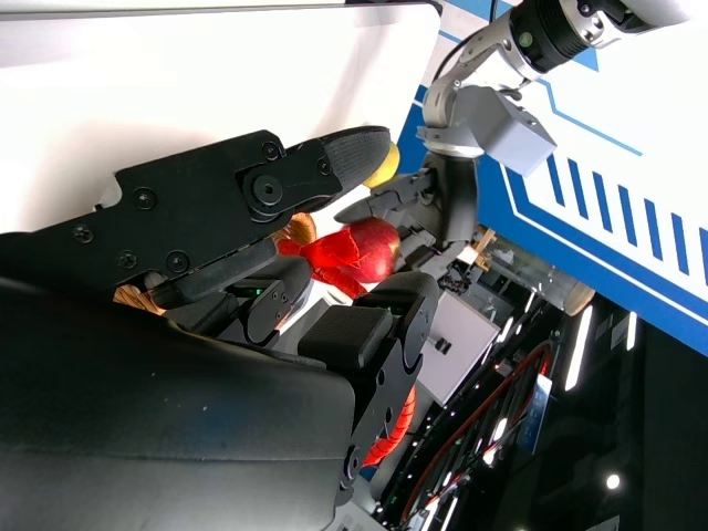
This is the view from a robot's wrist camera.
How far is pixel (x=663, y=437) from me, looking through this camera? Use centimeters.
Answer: 324.7 centimeters
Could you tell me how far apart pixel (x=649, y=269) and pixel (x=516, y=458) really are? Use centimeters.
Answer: 440.6 centimeters
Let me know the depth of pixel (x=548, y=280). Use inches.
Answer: 61.2 inches
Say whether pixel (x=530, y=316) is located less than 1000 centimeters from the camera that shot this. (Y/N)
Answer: Y
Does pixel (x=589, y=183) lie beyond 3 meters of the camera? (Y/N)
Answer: N
